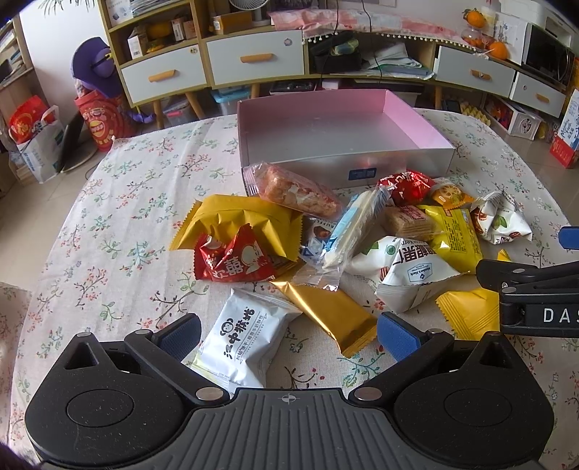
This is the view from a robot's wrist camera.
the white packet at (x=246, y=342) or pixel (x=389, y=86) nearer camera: the white packet at (x=246, y=342)
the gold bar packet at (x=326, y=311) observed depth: 8 in
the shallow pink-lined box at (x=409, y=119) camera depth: 14 in
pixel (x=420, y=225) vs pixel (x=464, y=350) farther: pixel (x=420, y=225)
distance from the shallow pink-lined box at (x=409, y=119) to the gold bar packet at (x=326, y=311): 13 in
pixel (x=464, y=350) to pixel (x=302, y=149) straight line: 13 in
